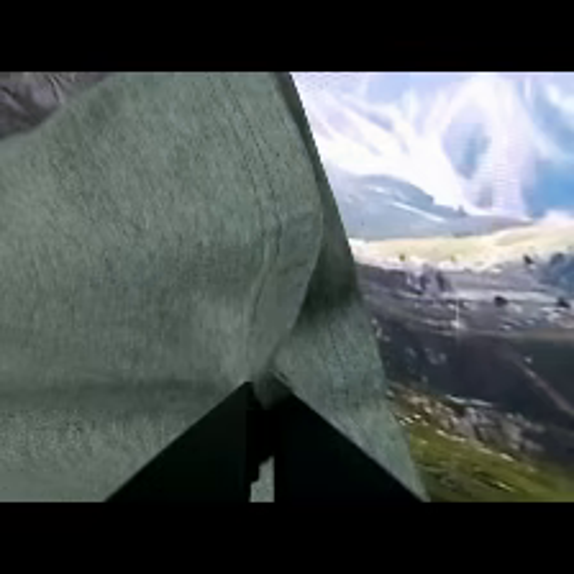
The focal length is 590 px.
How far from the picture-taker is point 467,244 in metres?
0.24

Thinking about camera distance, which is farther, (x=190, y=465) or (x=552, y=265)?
(x=552, y=265)

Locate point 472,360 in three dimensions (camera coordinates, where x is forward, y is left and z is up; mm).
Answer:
(254, -96, -18)

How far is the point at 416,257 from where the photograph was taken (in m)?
0.25

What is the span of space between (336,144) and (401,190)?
0.107 feet

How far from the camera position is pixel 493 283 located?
243mm

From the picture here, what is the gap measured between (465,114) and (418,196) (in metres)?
0.04

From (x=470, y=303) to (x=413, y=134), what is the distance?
0.242 feet

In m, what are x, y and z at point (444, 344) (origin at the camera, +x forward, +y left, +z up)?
(0.256, -0.085, -0.011)

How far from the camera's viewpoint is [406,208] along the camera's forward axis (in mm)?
244

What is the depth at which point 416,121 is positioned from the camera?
23.3cm

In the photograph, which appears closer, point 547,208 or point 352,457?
point 352,457

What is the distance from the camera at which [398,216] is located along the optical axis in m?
0.25

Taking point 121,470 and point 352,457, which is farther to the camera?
point 121,470

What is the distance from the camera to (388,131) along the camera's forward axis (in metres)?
0.24

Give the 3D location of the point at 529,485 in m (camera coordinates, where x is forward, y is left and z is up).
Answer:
(0.262, -0.124, -0.074)

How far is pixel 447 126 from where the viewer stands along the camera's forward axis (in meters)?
0.23

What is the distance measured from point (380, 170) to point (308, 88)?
0.146ft

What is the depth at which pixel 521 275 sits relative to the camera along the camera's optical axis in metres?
0.24

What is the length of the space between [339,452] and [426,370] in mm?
134

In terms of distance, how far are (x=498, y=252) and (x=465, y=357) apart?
47 mm
